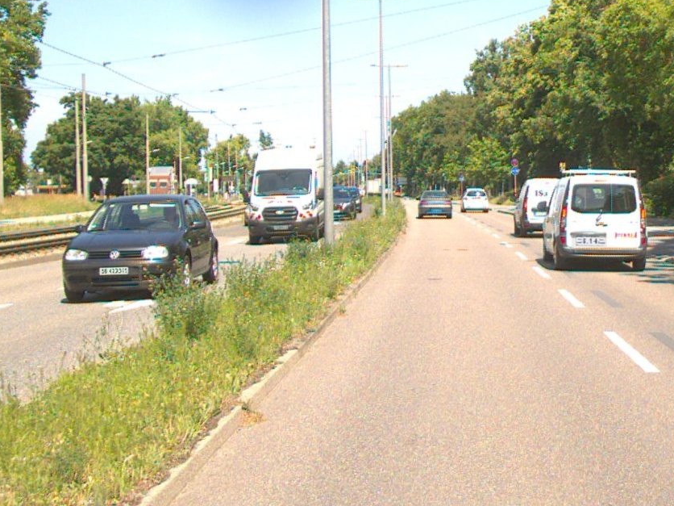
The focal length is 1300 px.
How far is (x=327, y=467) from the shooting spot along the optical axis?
739 centimetres

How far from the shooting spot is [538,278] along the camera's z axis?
22562 mm

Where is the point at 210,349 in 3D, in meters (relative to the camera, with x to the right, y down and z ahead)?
(-0.97, 0.71, 10.39)

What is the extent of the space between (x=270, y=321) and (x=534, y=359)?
240 cm

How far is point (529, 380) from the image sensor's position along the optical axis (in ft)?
34.5

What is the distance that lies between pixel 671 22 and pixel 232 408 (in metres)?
40.0

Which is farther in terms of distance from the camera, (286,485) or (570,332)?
(570,332)

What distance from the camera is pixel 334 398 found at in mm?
9789

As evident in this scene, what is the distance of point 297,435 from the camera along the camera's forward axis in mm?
8413

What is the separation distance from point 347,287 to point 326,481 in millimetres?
11622

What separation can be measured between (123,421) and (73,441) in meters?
0.59

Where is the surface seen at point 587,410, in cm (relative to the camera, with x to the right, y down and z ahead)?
(177, 106, 915)

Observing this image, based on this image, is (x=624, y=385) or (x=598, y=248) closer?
(x=624, y=385)

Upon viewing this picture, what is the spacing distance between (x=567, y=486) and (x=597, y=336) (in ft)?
22.7

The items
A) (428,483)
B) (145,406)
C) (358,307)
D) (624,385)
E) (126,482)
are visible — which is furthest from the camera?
(358,307)

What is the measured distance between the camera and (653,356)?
1185cm

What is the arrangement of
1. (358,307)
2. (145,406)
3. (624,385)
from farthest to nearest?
1. (358,307)
2. (624,385)
3. (145,406)

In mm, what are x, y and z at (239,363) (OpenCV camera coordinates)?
(-752, 822, 10419)

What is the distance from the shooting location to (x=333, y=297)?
55.0 feet

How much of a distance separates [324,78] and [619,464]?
54.8 ft

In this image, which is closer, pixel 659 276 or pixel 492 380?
pixel 492 380

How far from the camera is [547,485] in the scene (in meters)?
6.85

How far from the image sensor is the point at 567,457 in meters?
7.46
